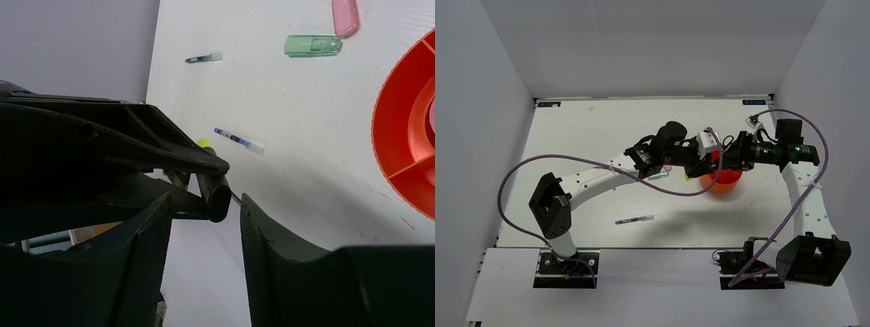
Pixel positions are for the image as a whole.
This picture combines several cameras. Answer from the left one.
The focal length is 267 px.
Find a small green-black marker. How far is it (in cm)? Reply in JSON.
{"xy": [204, 59], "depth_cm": 58.1}
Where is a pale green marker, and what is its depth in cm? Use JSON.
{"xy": [313, 45], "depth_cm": 35.3}
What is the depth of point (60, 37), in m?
0.709
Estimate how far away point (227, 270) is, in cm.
55.8
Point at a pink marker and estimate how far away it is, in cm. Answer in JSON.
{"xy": [345, 15], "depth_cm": 31.7}
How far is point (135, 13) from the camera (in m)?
0.771
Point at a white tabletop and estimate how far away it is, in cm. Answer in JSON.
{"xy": [306, 122], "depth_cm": 38.2}
